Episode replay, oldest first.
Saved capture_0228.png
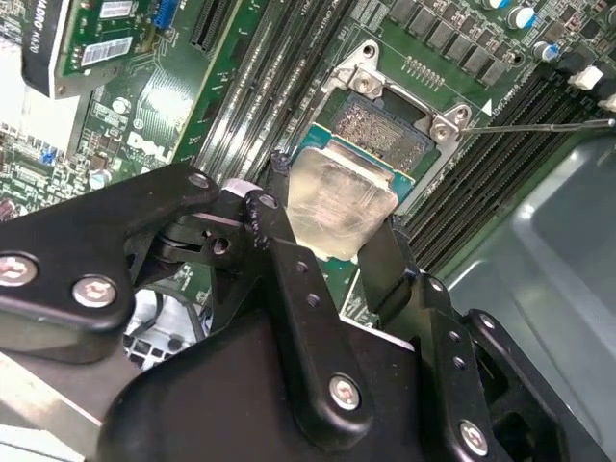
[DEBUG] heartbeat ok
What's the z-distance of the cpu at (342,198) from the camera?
14.4 centimetres.

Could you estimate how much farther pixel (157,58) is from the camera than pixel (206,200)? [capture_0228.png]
7.7 centimetres.

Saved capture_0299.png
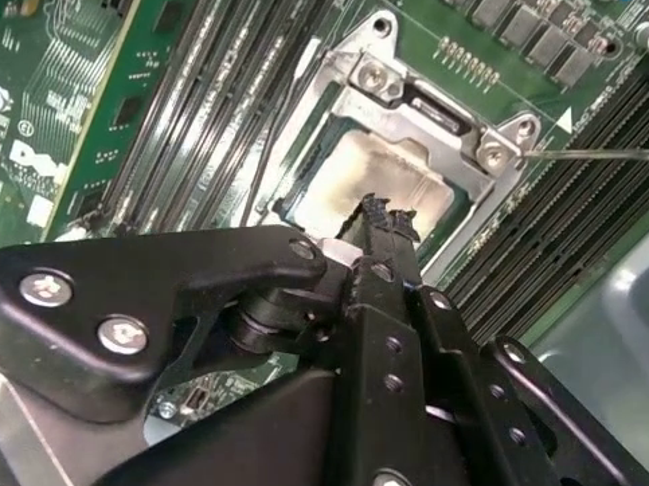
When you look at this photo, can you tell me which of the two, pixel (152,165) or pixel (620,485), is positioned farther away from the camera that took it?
Pixel (152,165).

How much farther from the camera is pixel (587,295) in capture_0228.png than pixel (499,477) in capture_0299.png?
8.7 centimetres.

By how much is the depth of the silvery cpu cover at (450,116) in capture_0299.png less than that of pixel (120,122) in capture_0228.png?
2.7 centimetres.

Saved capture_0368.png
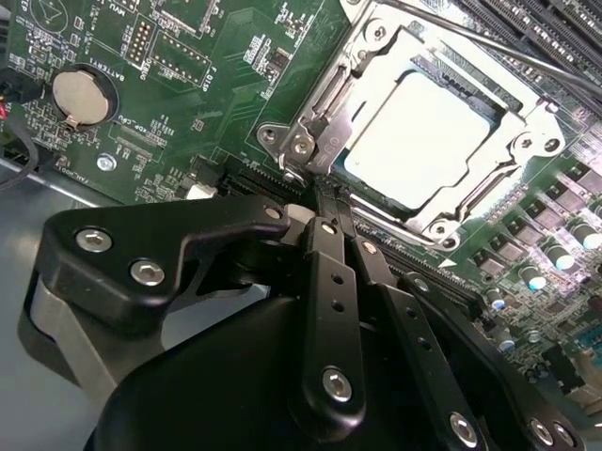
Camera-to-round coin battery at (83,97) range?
13.4 centimetres.

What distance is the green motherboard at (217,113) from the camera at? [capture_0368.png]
14.2 centimetres.

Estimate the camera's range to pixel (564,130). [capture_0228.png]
18.8 centimetres.

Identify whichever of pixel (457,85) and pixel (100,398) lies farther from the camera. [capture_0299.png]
Pixel (457,85).

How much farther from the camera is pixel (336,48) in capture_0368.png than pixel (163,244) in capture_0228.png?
3.0 centimetres.

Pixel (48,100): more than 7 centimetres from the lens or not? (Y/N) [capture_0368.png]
Y.

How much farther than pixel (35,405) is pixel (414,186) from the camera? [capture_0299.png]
10.9 centimetres.

